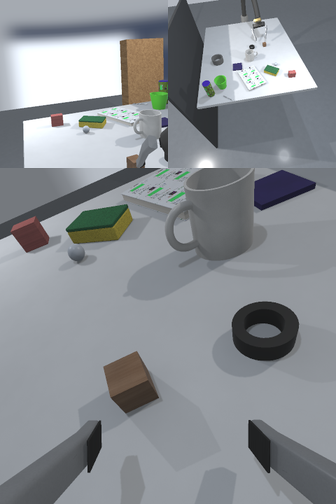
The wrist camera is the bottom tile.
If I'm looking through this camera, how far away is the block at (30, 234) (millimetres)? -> 465mm.
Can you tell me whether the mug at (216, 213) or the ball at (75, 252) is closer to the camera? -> The mug.
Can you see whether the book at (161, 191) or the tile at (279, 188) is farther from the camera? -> The book.
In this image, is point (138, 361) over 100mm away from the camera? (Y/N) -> Y.
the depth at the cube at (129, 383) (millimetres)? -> 185mm.
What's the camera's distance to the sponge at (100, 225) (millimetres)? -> 400mm.
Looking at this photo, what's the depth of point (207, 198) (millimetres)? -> 252mm.
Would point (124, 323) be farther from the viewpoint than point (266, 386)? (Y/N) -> Y.
